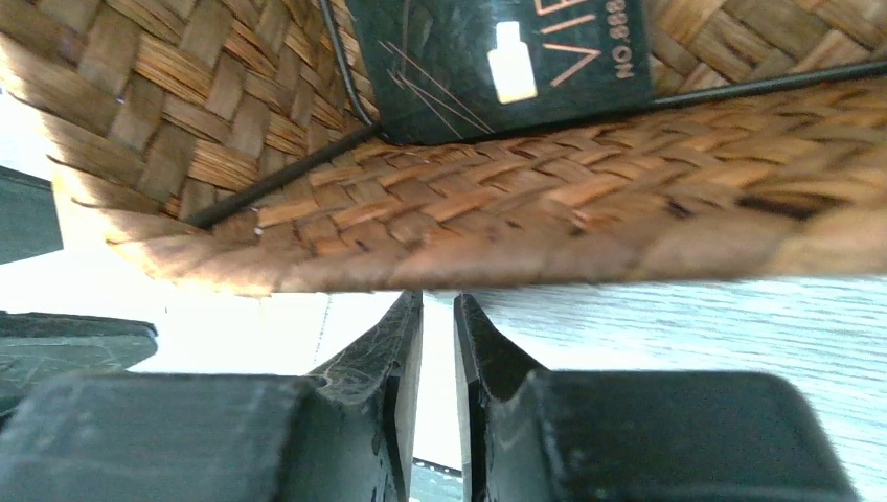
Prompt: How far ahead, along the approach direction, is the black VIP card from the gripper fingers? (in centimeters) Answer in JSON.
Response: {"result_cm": 1.0}

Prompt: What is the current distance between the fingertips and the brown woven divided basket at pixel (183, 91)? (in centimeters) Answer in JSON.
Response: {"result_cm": 9.4}

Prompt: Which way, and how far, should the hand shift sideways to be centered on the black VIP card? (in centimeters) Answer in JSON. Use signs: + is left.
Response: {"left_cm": -1.2}

